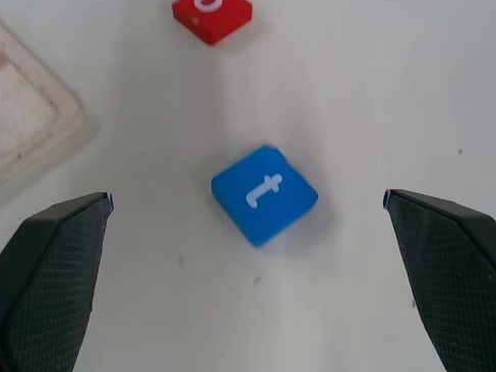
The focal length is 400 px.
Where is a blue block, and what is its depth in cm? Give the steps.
Position in the image: (260, 191)
Edges: (238, 160), (289, 224)
Size in the image = √((289 - 238)² + (224 - 160)²) = 82 px
True size ≈ 3.3 cm
Depth = focal length · true size / size in the image = 400 · 3.3 / 82 = 16.1 cm
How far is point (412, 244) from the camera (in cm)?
9.2
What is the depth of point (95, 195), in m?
0.098
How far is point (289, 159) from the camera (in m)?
0.169
